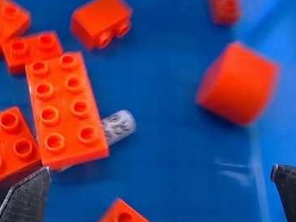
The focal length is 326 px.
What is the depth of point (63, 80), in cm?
16.1
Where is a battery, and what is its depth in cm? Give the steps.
Position in the image: (117, 125)
Edges: (113, 114), (124, 137)
Size in pixels = √((124 − 113)² + (137 − 114)²) = 25 px
Real size ≈ 1.3 cm
Depth = focal length × real size ÷ size in pixels = 326 × 1.3 ÷ 25 = 17.0 cm
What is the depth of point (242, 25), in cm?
20.7
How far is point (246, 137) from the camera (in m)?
0.188
